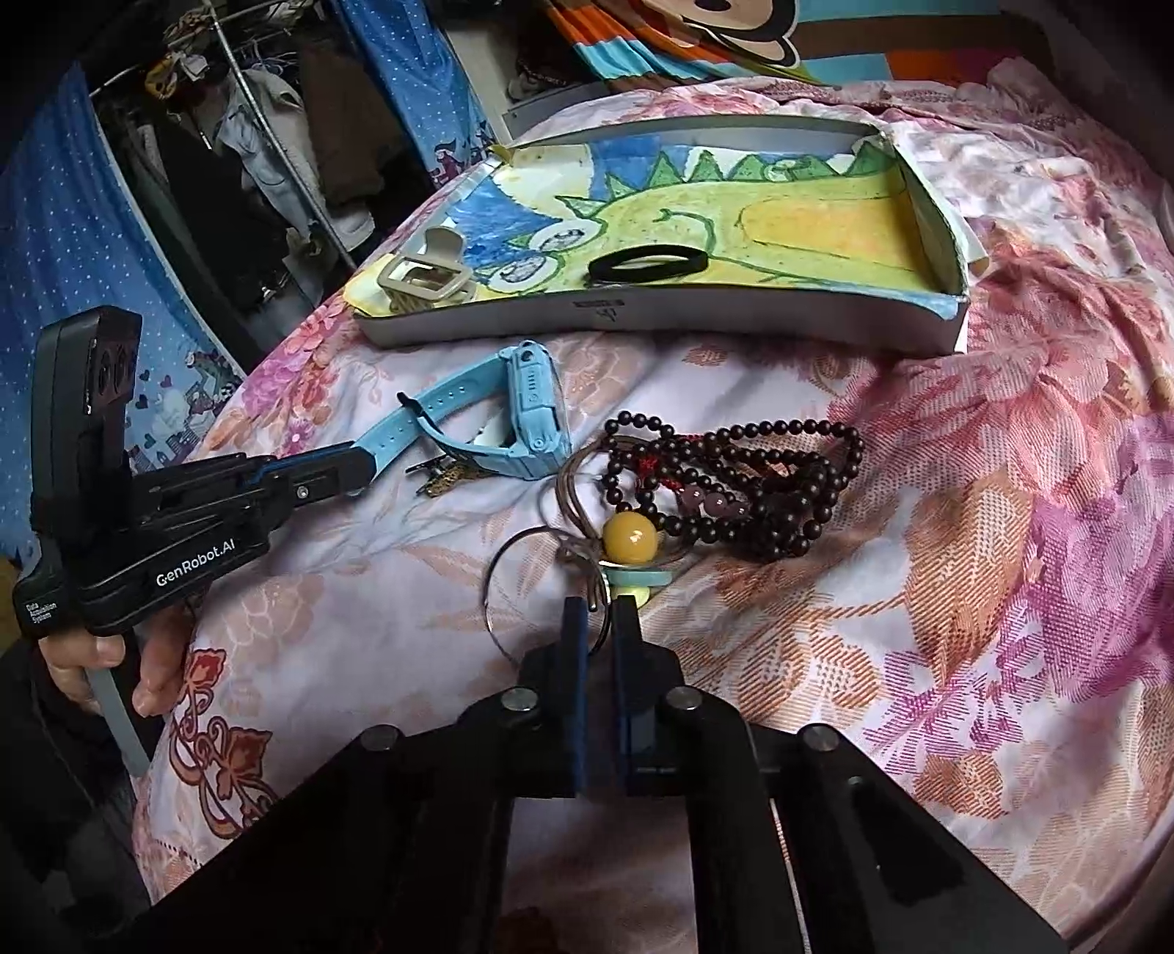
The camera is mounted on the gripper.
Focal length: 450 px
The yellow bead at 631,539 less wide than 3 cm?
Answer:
yes
